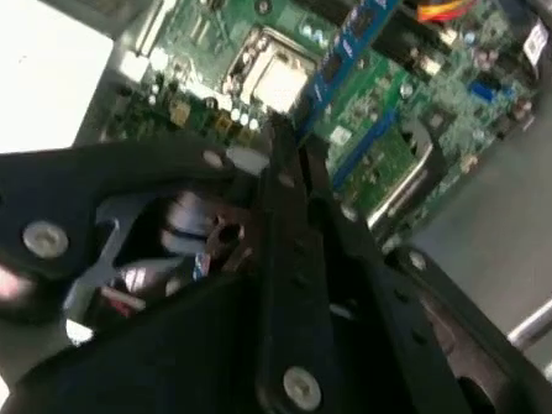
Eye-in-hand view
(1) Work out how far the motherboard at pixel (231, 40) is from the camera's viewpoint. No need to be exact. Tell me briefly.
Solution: Maybe 315 mm.
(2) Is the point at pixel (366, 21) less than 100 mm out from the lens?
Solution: No.
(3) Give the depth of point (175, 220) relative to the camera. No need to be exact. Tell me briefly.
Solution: Close to 108 mm.
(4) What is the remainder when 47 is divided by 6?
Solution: The remainder is 5.
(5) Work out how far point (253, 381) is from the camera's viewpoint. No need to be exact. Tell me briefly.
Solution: Around 63 mm.
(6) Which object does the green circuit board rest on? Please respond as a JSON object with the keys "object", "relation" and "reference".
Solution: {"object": "green circuit board", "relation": "on", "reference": "grey surface"}
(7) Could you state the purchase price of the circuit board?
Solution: The price of the circuit board cannot be determined from the photo.
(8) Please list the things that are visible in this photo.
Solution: The photo shows a black gripper with metal screws, a green circuit board with a square metallic processor area, a blue strip-shaped part, a white flat object and a grey surface.
